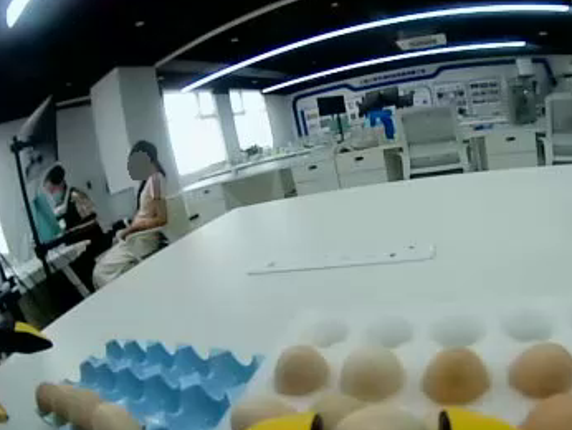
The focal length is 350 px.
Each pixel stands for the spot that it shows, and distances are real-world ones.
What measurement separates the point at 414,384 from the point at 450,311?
8.7 cm

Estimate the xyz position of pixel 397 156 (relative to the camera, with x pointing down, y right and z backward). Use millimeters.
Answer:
(-486, 880, -2679)

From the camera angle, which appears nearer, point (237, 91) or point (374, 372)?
point (374, 372)

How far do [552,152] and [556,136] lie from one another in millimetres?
136

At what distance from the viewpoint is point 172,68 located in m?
5.00

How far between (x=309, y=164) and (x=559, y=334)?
9.059 ft

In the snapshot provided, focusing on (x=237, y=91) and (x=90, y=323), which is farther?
(x=237, y=91)

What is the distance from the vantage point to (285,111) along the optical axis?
6664 millimetres

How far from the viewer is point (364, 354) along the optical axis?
20.2 cm

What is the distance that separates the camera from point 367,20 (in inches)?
172.45

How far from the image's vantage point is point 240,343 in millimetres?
363

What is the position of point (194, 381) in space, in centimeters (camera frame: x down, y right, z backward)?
(12.6, -7.9, -24.7)

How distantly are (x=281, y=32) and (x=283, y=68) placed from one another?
139.0 centimetres

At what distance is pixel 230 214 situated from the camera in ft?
3.88

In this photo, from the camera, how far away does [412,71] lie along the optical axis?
555.4 centimetres

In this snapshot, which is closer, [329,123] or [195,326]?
[195,326]

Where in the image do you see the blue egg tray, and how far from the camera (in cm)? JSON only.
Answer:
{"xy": [156, 397], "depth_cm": 25.5}

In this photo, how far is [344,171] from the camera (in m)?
2.75
